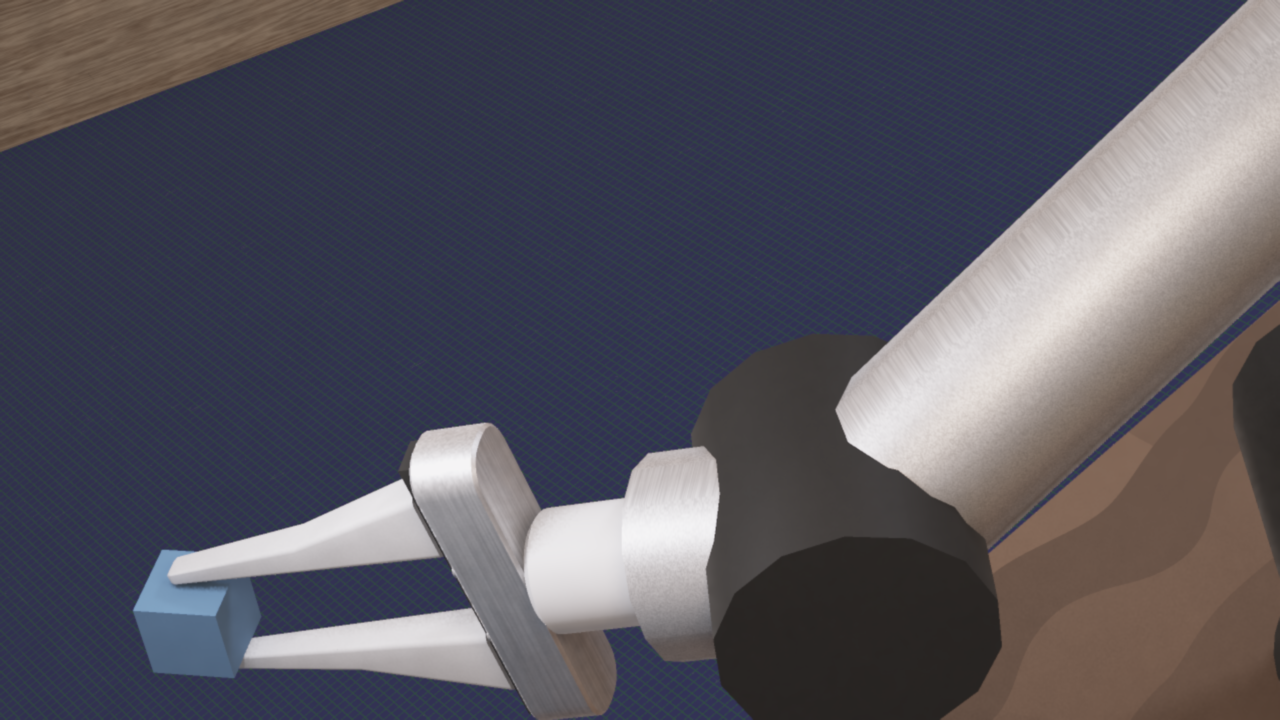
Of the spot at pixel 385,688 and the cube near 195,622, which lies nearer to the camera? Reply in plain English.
The spot at pixel 385,688 and the cube near 195,622 differ in depth, and the closer of them is the cube near 195,622.
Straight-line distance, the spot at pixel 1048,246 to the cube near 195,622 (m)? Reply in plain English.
A straight line from the spot at pixel 1048,246 to the cube near 195,622 would be 0.37m long.
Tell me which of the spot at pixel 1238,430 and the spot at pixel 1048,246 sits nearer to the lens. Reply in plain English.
The nearer to the camera, of the spot at pixel 1238,430 and the spot at pixel 1048,246, is the spot at pixel 1048,246.
